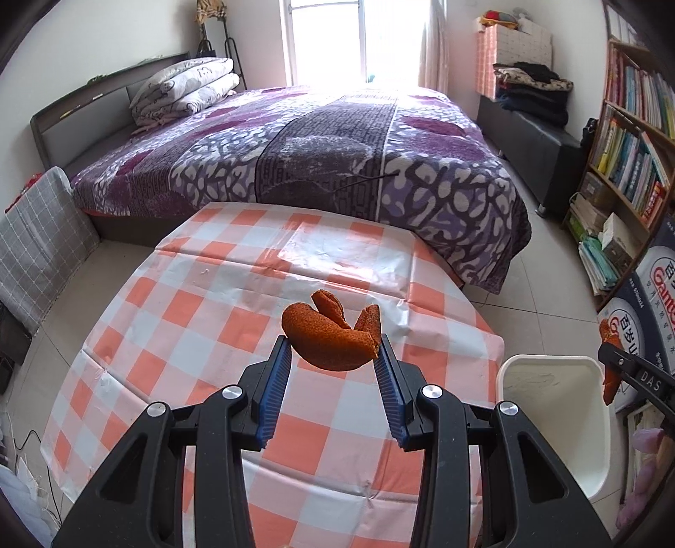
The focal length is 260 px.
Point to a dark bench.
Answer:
(533,143)

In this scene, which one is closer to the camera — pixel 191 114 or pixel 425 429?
pixel 425 429

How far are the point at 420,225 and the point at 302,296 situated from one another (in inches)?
10.33

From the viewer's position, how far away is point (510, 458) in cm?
4.2

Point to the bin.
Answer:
[550, 380]

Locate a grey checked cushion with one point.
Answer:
(37, 236)

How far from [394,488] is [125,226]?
117.5cm

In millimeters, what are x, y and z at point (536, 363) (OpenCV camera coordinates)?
(269, 118, 260)

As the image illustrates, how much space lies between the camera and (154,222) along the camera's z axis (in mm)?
701

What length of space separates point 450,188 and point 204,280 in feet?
1.466

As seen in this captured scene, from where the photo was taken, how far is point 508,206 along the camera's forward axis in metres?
0.416

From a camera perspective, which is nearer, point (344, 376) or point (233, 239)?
point (344, 376)

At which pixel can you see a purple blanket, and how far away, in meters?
[338, 139], 0.517 meters

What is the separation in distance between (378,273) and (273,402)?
30.2 centimetres

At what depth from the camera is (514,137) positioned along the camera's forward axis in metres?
1.106

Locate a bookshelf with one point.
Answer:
(634, 139)

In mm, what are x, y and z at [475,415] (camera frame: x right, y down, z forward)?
(46, 46, 68)

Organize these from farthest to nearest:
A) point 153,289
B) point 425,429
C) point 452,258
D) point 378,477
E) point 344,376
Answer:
point 452,258 → point 153,289 → point 344,376 → point 378,477 → point 425,429

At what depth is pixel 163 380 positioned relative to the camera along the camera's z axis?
25.9 cm

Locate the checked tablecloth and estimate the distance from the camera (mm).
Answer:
[202,321], 322 mm

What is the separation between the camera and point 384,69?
1.829m

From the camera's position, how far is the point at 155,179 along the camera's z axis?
578mm

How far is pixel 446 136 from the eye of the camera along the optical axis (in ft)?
1.793
